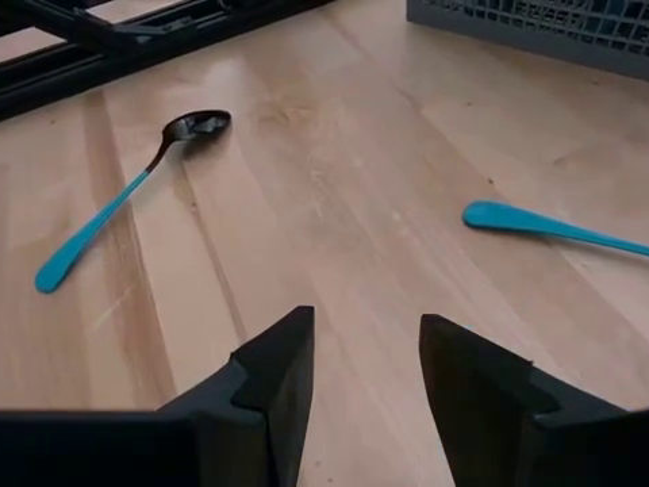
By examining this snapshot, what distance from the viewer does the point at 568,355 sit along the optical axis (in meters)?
0.223

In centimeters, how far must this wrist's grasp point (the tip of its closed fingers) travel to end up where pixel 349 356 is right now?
13.7

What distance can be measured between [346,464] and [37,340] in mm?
206

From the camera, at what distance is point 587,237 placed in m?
0.252

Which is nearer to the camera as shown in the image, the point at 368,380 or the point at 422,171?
the point at 368,380

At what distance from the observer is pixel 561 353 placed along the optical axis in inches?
8.80

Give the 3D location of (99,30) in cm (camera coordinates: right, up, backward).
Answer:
(-20.8, 19.7, -40.6)

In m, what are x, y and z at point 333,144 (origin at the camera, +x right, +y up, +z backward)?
(0.007, 0.077, -0.341)

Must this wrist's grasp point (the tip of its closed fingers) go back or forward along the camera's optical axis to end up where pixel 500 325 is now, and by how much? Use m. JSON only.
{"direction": "forward", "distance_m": 0.129}

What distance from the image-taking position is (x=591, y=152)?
30.1cm

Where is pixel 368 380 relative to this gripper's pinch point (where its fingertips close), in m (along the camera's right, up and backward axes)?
(0.011, -0.053, -0.121)

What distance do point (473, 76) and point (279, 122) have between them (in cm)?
16.8

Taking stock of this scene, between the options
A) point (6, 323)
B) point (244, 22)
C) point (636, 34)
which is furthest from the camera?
point (244, 22)

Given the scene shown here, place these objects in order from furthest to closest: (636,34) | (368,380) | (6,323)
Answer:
(636,34) > (6,323) > (368,380)

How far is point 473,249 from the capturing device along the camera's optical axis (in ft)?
0.880

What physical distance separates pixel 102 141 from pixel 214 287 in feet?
0.663

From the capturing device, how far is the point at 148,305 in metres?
0.278

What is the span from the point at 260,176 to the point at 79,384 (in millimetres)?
180

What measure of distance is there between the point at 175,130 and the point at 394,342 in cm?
23.9

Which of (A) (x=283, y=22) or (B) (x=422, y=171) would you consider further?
(A) (x=283, y=22)

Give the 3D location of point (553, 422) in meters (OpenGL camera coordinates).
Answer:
(0.028, -0.022, -0.053)

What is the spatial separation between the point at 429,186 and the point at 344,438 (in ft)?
0.570

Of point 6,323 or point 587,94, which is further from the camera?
point 587,94

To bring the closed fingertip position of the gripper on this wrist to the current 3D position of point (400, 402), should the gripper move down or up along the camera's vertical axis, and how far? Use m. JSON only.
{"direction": "down", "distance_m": 0.061}

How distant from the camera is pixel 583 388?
0.212 meters

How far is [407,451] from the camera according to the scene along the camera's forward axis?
20.8 cm

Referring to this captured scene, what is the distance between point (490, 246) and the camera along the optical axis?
0.267 metres
